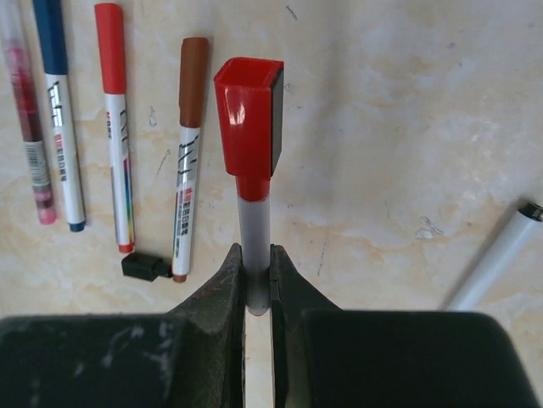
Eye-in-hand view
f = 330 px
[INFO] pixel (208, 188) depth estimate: 0.188 m
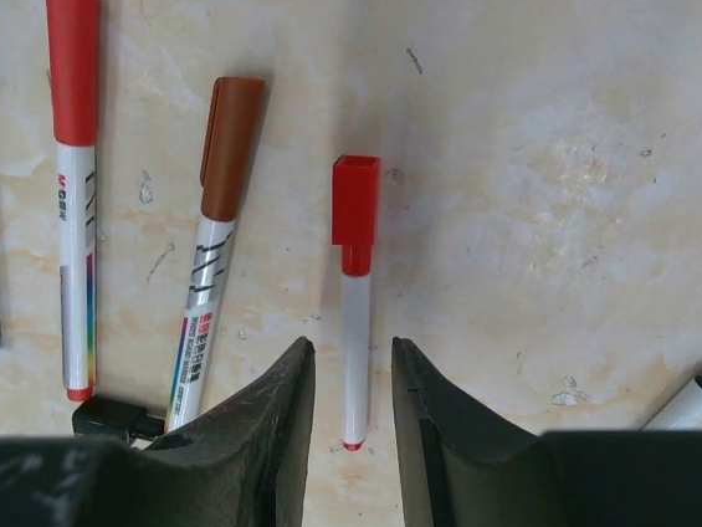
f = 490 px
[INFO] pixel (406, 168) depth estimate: 0.140 m
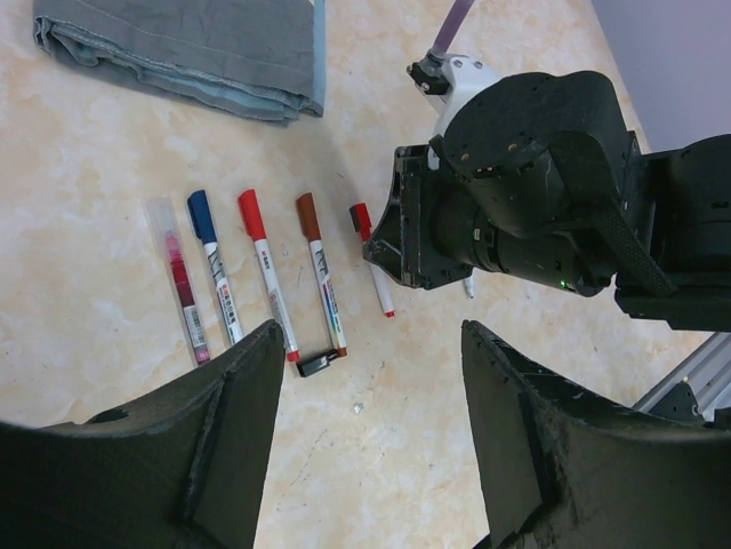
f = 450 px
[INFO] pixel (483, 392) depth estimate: 0.118 m
